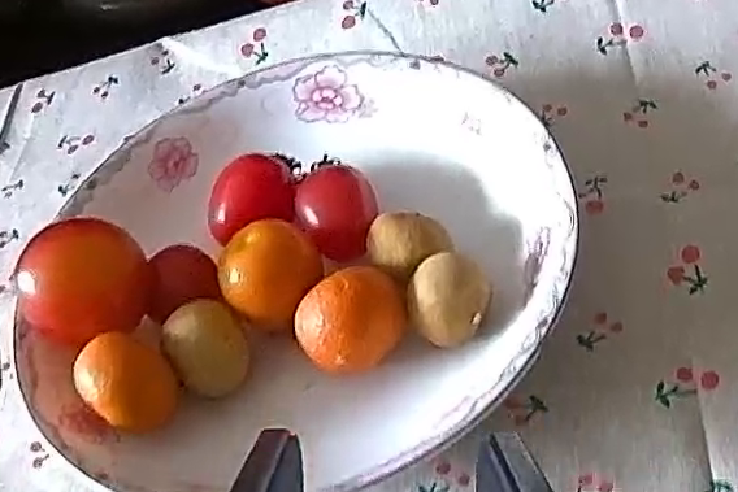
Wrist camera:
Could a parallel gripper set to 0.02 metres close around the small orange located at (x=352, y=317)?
No
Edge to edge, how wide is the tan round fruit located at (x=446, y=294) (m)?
0.024
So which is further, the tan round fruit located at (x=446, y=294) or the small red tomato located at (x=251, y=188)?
small red tomato
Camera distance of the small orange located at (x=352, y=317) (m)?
0.276
